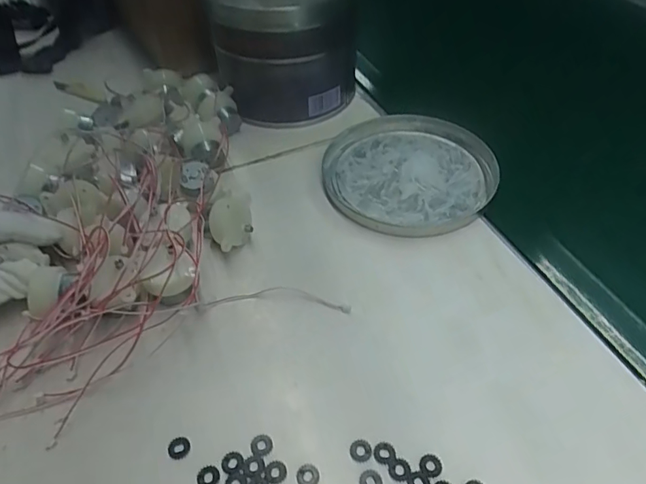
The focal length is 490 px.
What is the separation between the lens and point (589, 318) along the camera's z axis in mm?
298

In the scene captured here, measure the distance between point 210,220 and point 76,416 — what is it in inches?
5.31

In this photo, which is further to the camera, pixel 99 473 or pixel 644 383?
pixel 644 383

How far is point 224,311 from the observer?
302 millimetres

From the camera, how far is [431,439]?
245 mm

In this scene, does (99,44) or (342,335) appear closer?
(342,335)

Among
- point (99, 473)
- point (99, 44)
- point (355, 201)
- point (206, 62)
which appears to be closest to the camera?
point (99, 473)

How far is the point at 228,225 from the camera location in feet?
1.05

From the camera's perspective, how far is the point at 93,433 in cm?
25.0

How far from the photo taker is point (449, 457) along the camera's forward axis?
0.24 m

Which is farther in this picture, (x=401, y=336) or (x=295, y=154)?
(x=295, y=154)

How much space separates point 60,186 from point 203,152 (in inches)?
3.93

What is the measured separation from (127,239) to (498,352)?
0.748 ft

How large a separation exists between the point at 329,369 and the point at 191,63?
0.34m

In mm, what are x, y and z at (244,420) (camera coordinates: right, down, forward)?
(-40, 91, 253)

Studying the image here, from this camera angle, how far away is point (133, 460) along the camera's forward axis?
24.2 cm

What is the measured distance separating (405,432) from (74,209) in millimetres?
240

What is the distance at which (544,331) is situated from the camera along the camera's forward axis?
28.5 cm

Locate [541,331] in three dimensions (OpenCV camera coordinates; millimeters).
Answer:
(126, 52, 285)

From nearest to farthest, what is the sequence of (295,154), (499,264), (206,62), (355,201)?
(499,264), (355,201), (295,154), (206,62)

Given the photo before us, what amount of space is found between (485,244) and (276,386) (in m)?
0.17

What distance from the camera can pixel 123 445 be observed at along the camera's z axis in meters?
0.25

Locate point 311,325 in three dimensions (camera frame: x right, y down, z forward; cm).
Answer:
(-0.7, 4.9, 29.3)
